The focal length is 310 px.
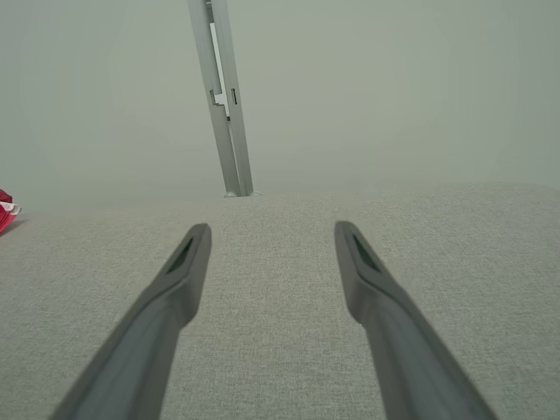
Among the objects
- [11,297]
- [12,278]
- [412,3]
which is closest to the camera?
[11,297]

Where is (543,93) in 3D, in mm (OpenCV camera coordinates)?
(589, -261, 701)

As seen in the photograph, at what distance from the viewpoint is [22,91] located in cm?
72.4

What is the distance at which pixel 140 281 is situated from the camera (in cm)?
31.2

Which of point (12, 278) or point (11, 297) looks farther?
point (12, 278)

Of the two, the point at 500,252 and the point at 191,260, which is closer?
the point at 191,260

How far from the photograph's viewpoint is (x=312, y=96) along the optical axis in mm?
710

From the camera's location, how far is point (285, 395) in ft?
0.677

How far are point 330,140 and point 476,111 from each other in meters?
0.332

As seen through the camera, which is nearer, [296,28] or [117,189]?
[296,28]

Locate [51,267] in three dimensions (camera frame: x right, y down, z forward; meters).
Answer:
(-0.272, 0.069, 0.349)

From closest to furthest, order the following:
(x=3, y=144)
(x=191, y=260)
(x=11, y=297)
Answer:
1. (x=191, y=260)
2. (x=11, y=297)
3. (x=3, y=144)

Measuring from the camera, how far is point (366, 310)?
0.084 meters

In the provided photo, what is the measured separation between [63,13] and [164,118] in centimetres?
31.2

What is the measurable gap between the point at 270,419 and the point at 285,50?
2.201 ft

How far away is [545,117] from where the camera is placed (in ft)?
2.384

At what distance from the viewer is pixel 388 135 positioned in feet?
2.465

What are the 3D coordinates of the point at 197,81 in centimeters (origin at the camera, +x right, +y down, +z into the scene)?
(-19.3, -30.2, 71.0)

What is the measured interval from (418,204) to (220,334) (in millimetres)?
306

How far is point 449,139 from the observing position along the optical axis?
0.753m

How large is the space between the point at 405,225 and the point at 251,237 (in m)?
0.183

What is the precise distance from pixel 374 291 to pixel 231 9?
2.346 feet

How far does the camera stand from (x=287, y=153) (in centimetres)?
77.4
